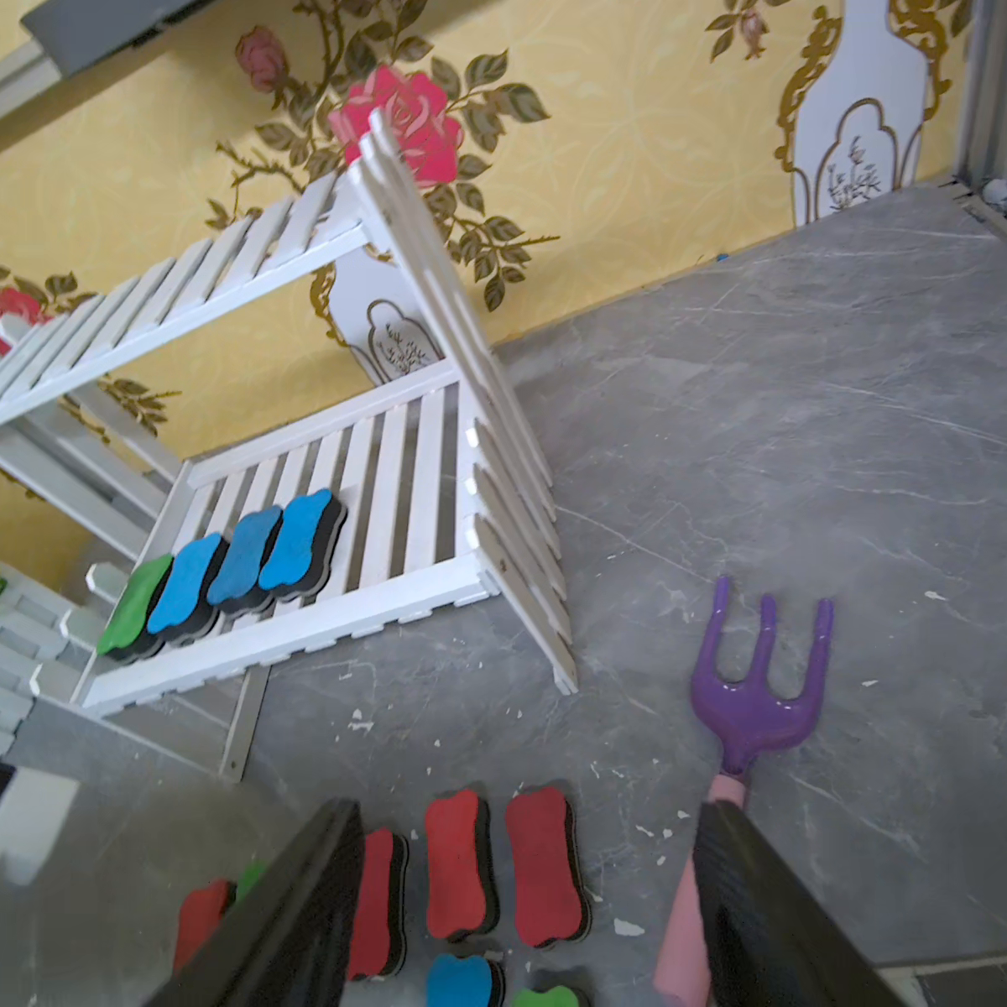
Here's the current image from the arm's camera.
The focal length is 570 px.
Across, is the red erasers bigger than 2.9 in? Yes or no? No
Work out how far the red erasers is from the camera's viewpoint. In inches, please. It's 12.2 in away.
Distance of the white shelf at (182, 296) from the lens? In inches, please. Looks like 12.0 in.
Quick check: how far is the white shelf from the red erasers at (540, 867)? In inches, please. I get 13.7 in.
